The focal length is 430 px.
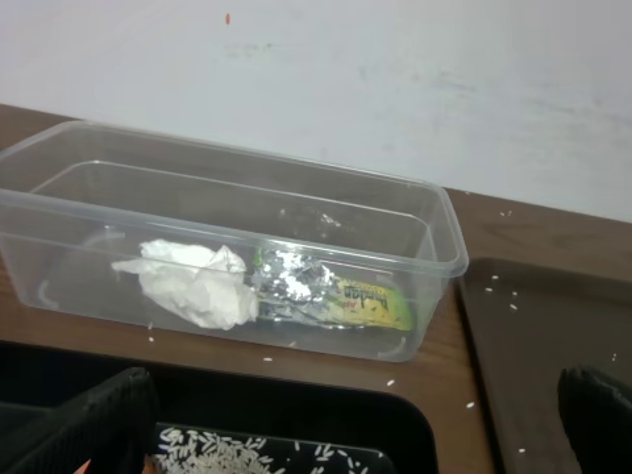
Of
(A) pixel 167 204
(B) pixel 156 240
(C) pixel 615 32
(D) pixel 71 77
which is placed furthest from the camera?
(D) pixel 71 77

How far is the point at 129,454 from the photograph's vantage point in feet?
0.291

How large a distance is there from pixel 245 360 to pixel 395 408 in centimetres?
11.6

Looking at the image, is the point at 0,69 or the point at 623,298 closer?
the point at 623,298

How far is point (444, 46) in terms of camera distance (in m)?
0.522

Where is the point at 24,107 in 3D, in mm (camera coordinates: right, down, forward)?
(-410, -184, 645)

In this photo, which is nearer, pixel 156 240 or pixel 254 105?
pixel 156 240

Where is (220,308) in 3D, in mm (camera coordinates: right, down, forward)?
(-65, 50, 304)

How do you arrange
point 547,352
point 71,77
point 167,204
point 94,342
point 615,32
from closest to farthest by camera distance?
point 94,342 → point 547,352 → point 167,204 → point 615,32 → point 71,77

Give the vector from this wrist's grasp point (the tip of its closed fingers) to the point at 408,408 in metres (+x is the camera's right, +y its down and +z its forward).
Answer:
(0.043, 0.062, 0.140)

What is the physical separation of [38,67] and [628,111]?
0.795 metres

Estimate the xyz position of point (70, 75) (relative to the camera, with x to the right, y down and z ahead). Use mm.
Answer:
(-331, -219, 612)

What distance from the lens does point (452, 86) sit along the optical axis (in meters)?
0.544

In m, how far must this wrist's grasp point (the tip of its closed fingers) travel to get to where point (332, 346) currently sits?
0.223

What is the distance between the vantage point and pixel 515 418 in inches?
11.07

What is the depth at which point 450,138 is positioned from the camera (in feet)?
1.900

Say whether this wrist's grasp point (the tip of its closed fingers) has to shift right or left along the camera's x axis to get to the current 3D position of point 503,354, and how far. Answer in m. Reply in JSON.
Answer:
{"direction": "right", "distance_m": 0.143}

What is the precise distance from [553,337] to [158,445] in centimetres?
31.8

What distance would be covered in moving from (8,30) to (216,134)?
0.286 metres

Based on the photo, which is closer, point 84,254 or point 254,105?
point 84,254

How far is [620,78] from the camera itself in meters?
0.508

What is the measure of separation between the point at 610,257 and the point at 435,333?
0.311 metres

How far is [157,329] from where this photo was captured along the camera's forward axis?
12.63 inches

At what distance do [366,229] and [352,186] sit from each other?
0.044 meters

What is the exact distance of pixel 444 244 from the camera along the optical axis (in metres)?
0.304

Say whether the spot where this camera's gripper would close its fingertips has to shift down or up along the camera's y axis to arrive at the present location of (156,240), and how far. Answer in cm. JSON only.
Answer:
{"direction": "up", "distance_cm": 3.2}

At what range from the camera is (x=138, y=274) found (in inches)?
11.45
